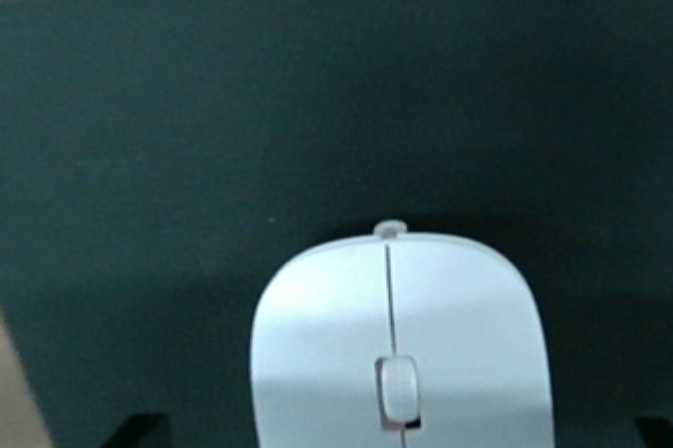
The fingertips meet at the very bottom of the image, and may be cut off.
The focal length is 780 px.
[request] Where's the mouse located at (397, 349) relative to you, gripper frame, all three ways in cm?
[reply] left: 0.0 cm, up: 2.3 cm and back: 1.0 cm
